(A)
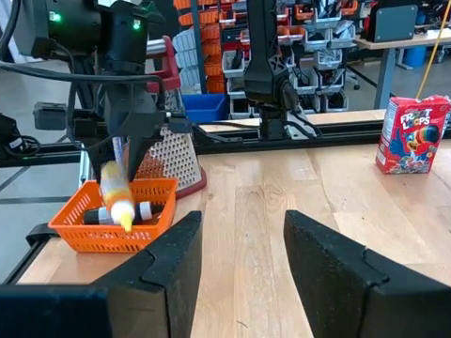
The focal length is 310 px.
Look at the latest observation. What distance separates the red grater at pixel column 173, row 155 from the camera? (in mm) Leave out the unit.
478
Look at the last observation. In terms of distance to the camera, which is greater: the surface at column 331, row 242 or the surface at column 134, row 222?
surface at column 134, row 222
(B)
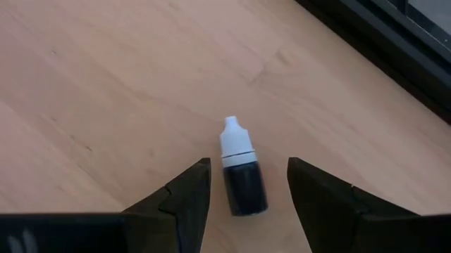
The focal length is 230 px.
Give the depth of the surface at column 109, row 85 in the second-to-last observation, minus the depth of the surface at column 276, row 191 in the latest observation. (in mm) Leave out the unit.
187
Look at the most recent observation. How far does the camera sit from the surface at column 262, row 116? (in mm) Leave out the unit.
131
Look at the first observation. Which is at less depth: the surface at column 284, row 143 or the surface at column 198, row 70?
surface at column 284, row 143
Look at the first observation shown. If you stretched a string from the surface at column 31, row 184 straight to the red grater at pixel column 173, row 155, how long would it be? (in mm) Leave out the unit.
2321
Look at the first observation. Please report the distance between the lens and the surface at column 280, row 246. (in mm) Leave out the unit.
392
